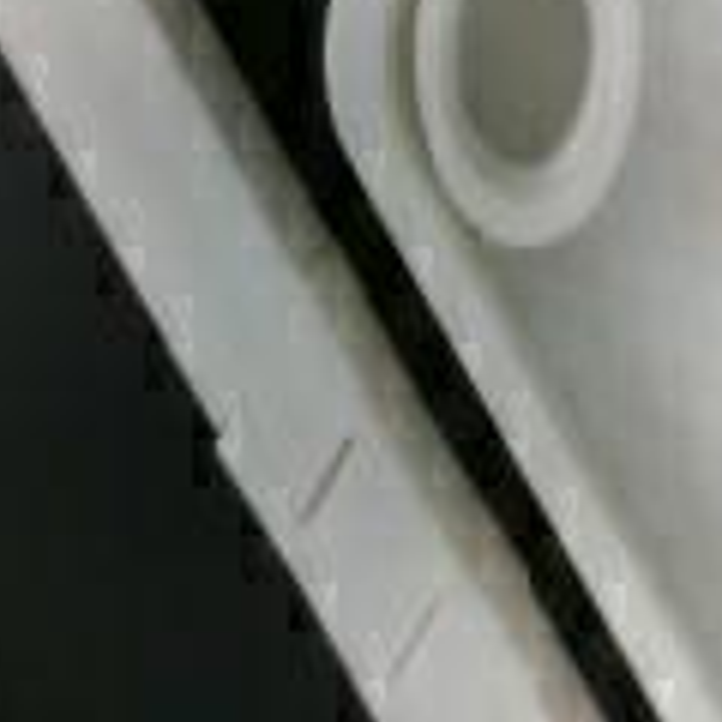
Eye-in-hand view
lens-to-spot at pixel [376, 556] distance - 15.6 centimeters
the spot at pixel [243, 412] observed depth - 15.6 centimeters
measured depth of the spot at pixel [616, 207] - 17.0 centimeters
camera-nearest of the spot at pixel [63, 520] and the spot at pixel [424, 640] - the spot at pixel [424, 640]
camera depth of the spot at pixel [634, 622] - 15.1 centimeters
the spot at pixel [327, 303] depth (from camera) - 15.9 centimeters
